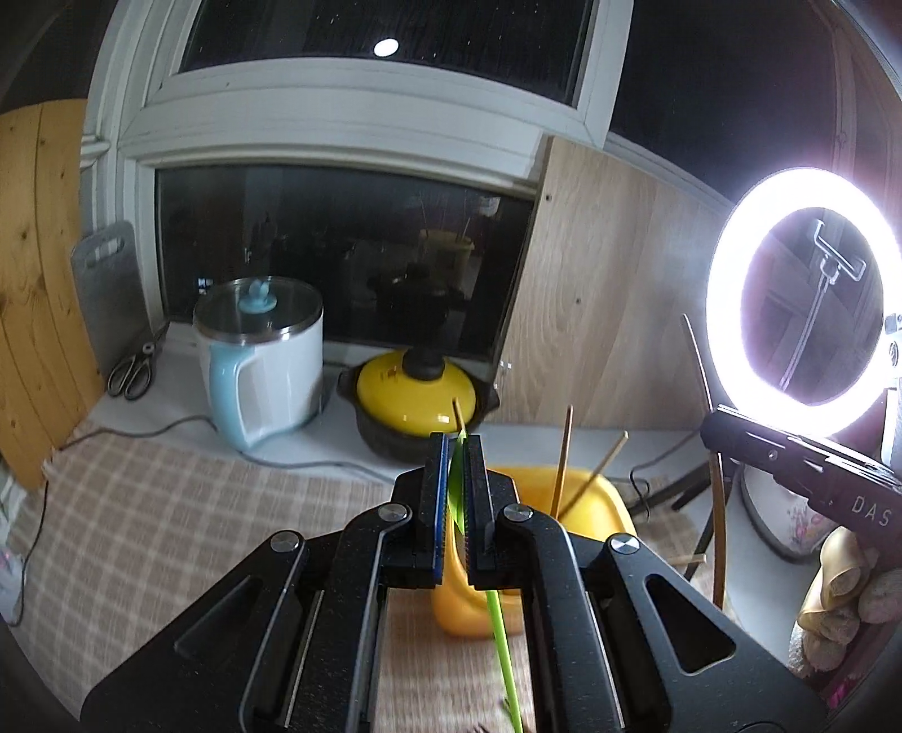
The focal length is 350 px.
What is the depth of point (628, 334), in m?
0.479
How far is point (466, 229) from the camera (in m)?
0.487
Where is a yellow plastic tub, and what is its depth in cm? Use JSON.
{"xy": [599, 515], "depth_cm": 24.8}
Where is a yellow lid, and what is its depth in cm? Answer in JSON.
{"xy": [405, 403], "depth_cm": 37.1}
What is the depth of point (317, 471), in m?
0.368
